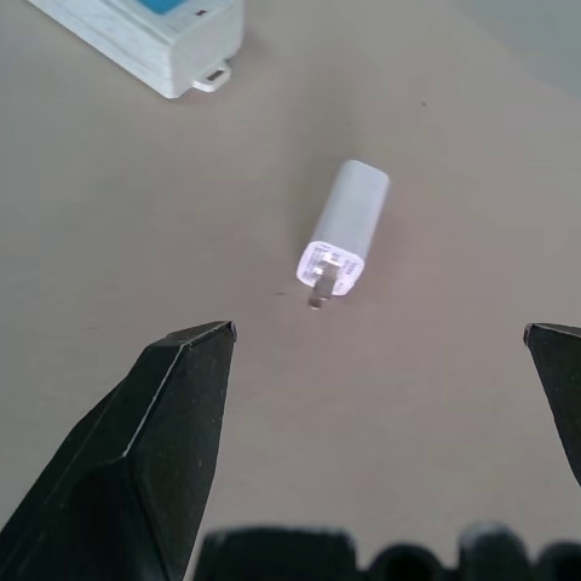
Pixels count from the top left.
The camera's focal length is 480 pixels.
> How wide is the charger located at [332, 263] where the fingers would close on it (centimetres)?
2.3
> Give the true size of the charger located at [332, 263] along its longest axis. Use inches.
2.7
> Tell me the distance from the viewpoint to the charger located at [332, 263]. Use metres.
0.199
